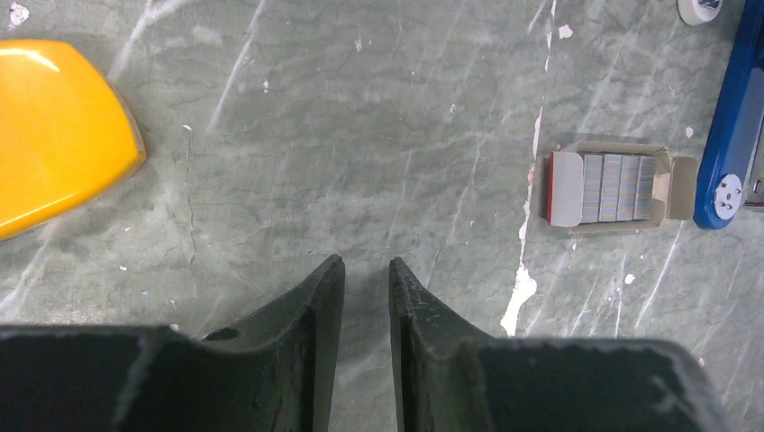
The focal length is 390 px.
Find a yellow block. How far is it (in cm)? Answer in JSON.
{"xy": [72, 148], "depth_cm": 10.0}
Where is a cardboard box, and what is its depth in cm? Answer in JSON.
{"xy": [675, 180], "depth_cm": 21.1}
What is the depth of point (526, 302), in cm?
19.5
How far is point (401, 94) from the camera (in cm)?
15.5
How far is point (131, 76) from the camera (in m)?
0.12
